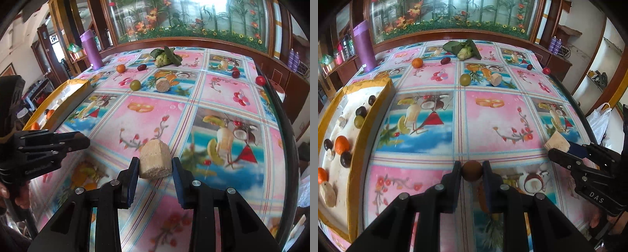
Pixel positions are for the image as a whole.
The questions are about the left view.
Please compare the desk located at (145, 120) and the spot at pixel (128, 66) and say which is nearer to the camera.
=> The desk located at (145, 120), I think.
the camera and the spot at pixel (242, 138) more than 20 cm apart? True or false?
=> false
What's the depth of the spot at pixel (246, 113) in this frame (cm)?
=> Depth: 16.6 cm.
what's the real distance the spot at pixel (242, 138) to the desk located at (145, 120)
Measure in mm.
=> Estimated: 157 mm.
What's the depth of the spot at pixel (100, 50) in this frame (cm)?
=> That's 128.6 cm.
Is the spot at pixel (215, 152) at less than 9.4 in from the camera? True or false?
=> true
